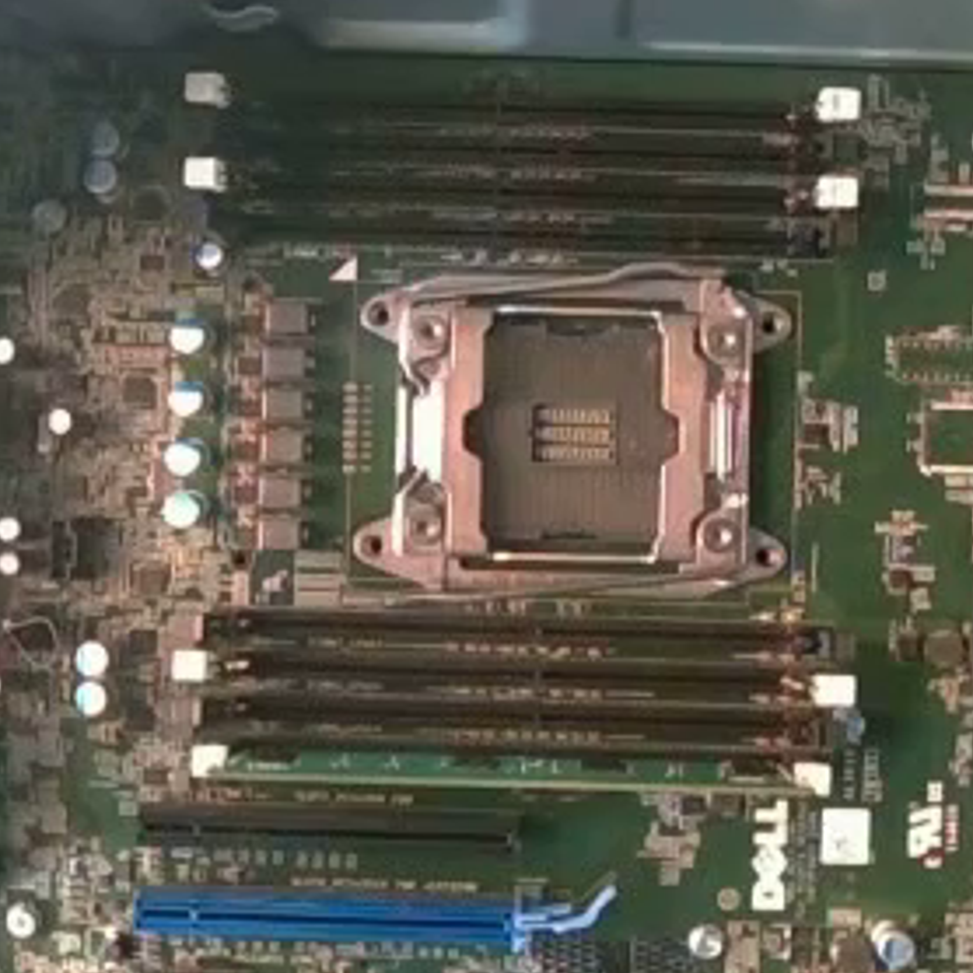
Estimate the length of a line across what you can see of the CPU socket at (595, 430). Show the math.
True span ≈ 8.3 cm
Endpoints: (402, 428), (748, 433)
Span in the image = sqrt((748 - 402)^2 + (433 - 428)^2) = 346 px
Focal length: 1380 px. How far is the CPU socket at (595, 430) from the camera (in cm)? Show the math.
Depth = focal length * true span / span in the image = 1380 * 8.3 / 346 = 33.1 cm
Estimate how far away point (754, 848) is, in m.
0.332
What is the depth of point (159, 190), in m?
0.336
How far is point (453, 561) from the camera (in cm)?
33.1
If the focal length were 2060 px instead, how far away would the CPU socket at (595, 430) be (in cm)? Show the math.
Depth = focal length * true span / span in the image = 2060 * 8.3 / 346 = 49.4 cm
